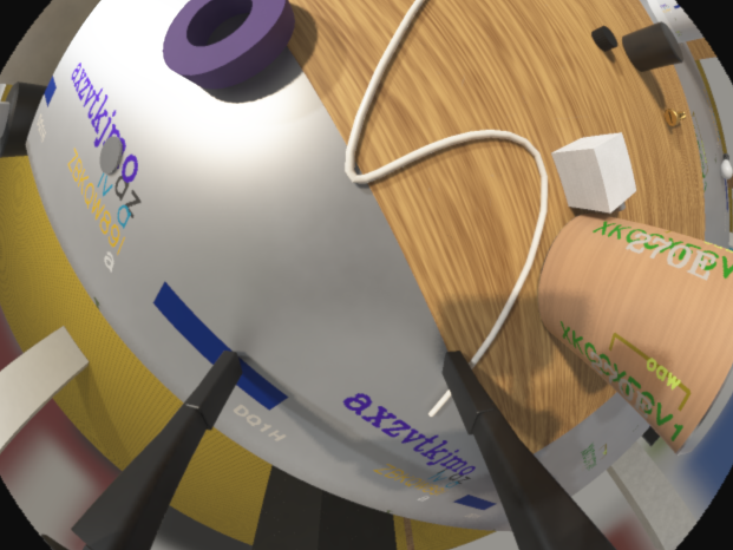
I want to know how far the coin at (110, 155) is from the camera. 83 mm
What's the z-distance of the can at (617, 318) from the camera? 60 mm
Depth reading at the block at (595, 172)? 73 mm
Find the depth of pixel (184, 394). 133 mm
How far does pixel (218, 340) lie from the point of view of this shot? 120 mm
